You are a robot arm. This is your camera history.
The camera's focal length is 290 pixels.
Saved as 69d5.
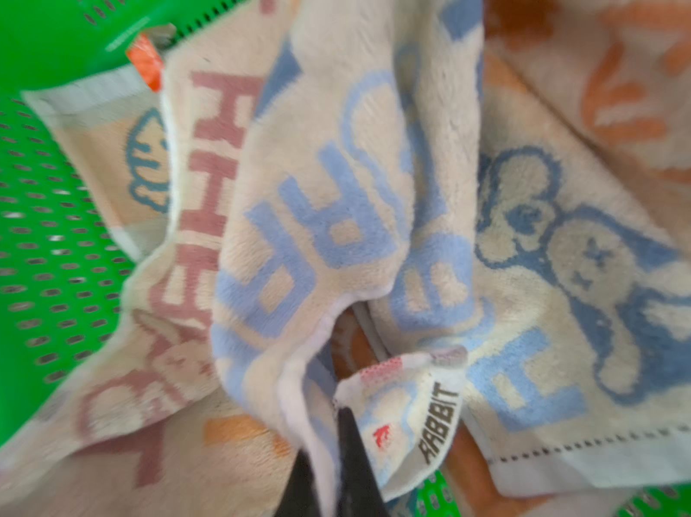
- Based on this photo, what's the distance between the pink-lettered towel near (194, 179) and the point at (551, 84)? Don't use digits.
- fourteen centimetres
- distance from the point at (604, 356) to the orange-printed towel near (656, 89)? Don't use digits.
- eight centimetres
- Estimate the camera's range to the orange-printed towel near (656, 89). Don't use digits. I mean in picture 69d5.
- seven centimetres
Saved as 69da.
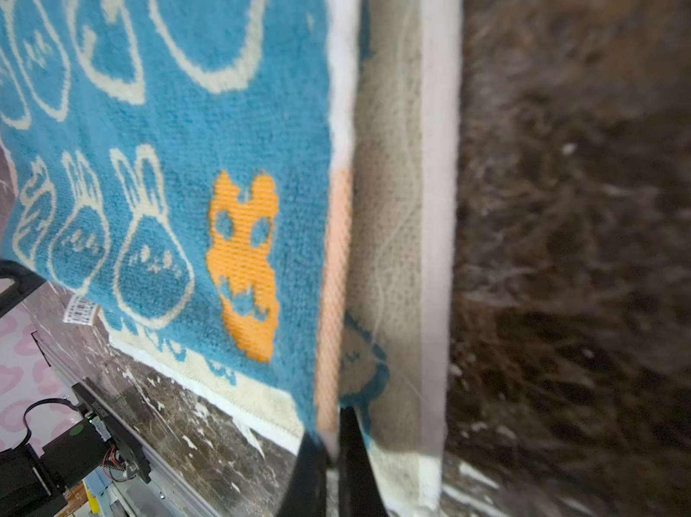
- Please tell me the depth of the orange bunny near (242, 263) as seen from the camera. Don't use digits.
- nine centimetres
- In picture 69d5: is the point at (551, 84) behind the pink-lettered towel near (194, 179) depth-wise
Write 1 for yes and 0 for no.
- 0
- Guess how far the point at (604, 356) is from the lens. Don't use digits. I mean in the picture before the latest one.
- ten centimetres
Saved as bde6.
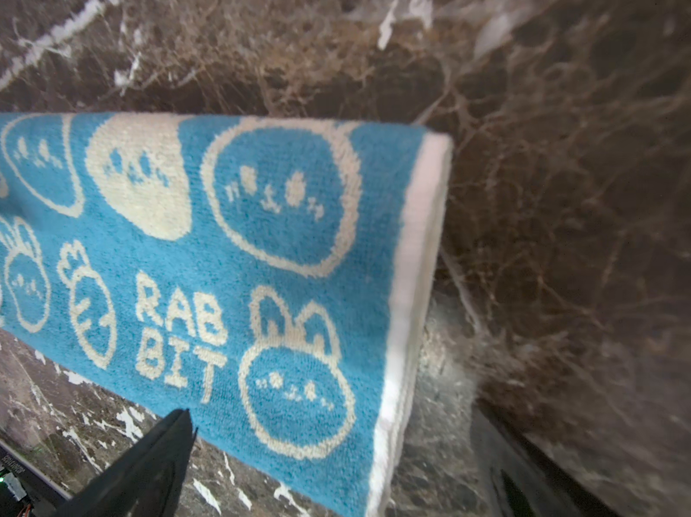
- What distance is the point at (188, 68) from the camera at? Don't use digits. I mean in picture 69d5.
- fourteen centimetres
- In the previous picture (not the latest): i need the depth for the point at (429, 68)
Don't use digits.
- five centimetres
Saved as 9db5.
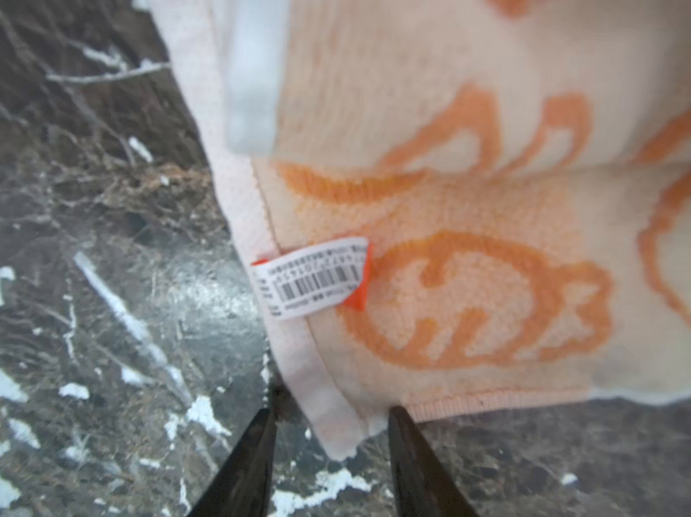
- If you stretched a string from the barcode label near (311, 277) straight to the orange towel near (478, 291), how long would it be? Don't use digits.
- four centimetres
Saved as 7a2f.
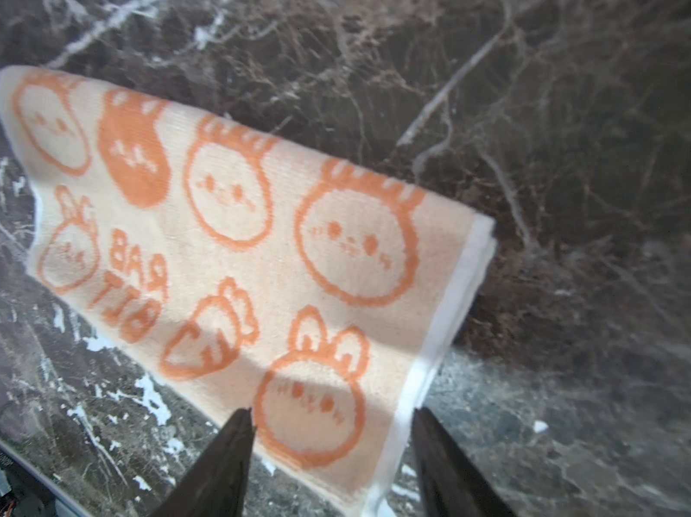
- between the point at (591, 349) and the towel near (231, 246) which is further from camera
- the towel near (231, 246)
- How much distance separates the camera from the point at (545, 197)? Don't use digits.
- ten centimetres
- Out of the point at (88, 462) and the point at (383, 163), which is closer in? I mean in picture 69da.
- the point at (383, 163)
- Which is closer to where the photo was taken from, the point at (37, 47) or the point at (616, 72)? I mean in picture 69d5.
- the point at (616, 72)
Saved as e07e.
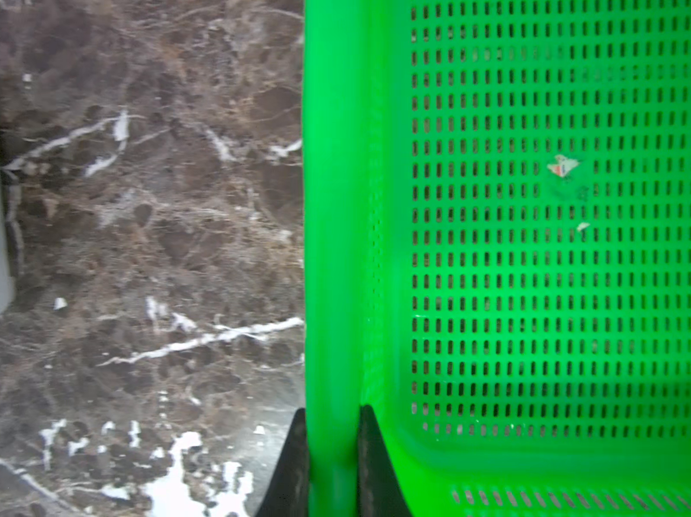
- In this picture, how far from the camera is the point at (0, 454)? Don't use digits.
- twenty-four centimetres
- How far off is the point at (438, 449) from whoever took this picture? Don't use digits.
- eighteen centimetres
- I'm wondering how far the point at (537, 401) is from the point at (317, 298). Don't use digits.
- seventeen centimetres
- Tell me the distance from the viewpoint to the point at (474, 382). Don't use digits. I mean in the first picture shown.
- fourteen centimetres
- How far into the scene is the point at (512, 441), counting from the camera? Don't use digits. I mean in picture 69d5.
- thirteen centimetres
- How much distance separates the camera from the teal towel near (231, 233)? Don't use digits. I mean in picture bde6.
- nine centimetres
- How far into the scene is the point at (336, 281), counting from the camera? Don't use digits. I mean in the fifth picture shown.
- eleven centimetres
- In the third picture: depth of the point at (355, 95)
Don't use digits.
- nine centimetres
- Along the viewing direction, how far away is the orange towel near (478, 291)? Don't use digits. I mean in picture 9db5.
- eight centimetres
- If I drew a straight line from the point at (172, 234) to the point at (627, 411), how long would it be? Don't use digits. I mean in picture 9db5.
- fifteen centimetres
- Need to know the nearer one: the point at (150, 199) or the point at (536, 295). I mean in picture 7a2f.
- the point at (536, 295)
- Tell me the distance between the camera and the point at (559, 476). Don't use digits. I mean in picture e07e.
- eighteen centimetres
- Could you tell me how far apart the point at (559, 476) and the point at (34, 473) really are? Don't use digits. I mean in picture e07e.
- forty centimetres
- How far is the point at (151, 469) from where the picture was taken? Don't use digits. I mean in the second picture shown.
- thirty-six centimetres
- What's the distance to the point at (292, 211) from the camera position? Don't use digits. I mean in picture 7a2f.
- eleven centimetres
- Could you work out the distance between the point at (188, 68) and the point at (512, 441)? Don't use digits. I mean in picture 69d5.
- twenty-two centimetres
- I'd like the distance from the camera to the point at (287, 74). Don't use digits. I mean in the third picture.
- nine centimetres
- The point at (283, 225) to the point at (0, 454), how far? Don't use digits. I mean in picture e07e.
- thirty-two centimetres
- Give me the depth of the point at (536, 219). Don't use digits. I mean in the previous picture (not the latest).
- ten centimetres
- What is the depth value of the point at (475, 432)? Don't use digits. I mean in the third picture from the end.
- ten centimetres
